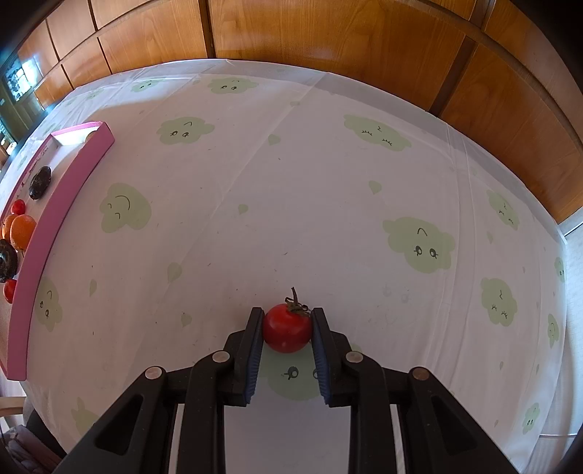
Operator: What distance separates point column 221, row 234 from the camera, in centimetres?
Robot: 14.1 cm
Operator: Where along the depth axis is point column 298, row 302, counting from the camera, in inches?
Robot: 4.9 in
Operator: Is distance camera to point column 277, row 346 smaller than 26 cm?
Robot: yes
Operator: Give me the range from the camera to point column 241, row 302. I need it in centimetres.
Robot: 12.6 cm
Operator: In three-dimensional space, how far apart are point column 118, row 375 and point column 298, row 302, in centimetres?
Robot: 13.3 cm
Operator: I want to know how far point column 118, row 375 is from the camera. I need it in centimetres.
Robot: 10.1 cm
